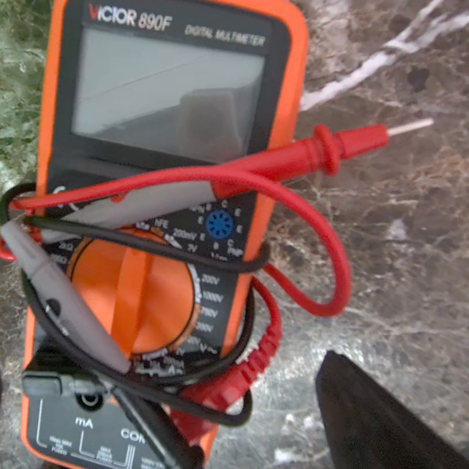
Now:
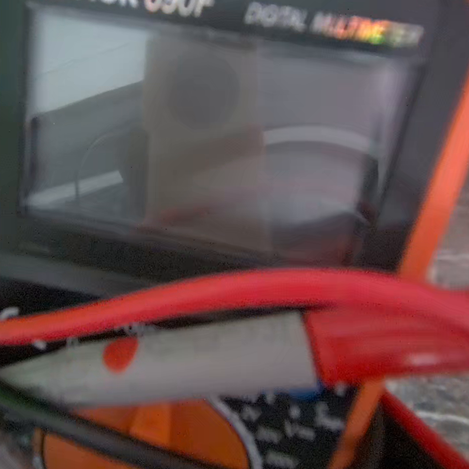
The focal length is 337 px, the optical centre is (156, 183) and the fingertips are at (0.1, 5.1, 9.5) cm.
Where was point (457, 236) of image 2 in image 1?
[342, 179]
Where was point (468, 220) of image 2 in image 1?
[349, 168]
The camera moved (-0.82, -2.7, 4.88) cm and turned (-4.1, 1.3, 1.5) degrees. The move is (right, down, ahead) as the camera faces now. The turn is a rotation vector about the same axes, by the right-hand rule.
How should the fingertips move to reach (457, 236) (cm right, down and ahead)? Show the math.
Same point in image 1: (342, 179)
Lens distortion: small
Without the rotation = (342, 179) rotated by (4.1, -1.3, -1.5) degrees = (332, 150)
Parallax in x = 332 - 457 = -125 px
Pixels from centre = 332 - 156 = 176 px
Depth = (focal length * move right - pixels from centre * move ahead) / parallax = (337 * (-0.82) - 176 * 4.88) / (-125) = (-276.34 - 858.88) / (-125) = -1135.22 / (-125) = 9.1 cm
Right of the camera = (x - centre x) * depth / focal length = (457 - 156) * 9.1 / 337 = 8.1 cm
Down from the camera = (y - centre y) * depth / focal length = (236 - 183) * 9.1 / 337 = 1.4 cm
Offset = (right, down, depth) - fingertips = (8.1, 1.4, 9.1) - (0.1, 5.1, 9.5) = (8.0, -3.7, -0.4) cm
Between the fingers? no
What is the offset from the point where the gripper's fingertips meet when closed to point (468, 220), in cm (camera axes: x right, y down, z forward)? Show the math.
Same point in image 1: (349, 168)
Lens distortion: small
Without the rotation = (349, 168) rotated by (4.1, -1.3, -1.5) degrees = (339, 139)
Parallax in x = 339 - 468 = -129 px
Pixels from centre = 339 - 156 = 183 px
Depth = (focal length * move right - pixels from centre * move ahead) / parallax = (337 * (-0.82) - 183 * 4.88) / (-129) = (-276.34 - 893.04) / (-129) = -1169.38 / (-129) = 9.1 cm
Right of the camera = (x - centre x) * depth / focal length = (468 - 156) * 9.1 / 337 = 8.4 cm
Down from the camera = (y - centre y) * depth / focal length = (220 - 183) * 9.1 / 337 = 1.0 cm
Offset = (right, down, depth) - fingertips = (8.4, 1.0, 9.1) - (0.1, 5.1, 9.5) = (8.3, -4.1, -0.4) cm
Between the fingers? no
